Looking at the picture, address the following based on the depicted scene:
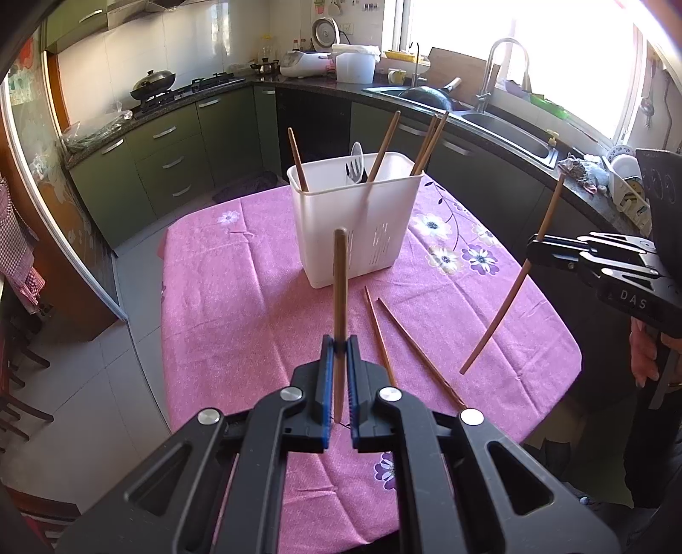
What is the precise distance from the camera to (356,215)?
27.3 centimetres

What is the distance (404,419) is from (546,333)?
406 millimetres

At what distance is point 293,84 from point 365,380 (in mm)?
1436

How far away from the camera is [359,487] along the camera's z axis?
0.671 feet

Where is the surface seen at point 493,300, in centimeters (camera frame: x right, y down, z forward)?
(24.0, 3.2, 35.3)

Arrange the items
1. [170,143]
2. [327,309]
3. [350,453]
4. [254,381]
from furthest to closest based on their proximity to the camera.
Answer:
[170,143] > [327,309] > [254,381] > [350,453]

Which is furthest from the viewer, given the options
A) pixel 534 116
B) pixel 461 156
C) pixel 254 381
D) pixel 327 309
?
pixel 534 116

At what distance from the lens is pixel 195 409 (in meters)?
0.244

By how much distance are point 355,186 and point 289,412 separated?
8.54 inches

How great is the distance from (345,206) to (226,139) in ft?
5.413

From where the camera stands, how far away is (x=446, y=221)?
1.521 ft

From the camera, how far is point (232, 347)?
0.979ft

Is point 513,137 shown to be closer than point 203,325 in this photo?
No

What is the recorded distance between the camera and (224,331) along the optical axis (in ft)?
1.023

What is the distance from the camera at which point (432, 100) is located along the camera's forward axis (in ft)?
2.734

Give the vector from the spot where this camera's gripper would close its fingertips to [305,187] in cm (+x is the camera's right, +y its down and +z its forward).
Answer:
(-2.9, -11.9, 10.0)

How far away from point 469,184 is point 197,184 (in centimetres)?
162.7

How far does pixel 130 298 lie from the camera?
45.40 inches

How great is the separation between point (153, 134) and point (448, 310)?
1.671 m

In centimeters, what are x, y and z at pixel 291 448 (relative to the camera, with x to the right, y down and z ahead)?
(-1.3, 4.7, 6.2)

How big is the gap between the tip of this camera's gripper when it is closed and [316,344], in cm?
18.5

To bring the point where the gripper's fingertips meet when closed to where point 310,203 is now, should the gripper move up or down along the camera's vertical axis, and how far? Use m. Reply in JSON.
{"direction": "up", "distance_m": 0.106}

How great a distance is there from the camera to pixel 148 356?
37.99 inches

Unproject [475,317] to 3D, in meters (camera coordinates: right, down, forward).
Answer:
(0.194, 0.053, 0.334)

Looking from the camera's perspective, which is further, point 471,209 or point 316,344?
point 471,209

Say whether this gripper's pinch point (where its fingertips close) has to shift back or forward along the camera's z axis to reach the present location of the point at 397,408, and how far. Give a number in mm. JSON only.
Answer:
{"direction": "back", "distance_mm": 63}
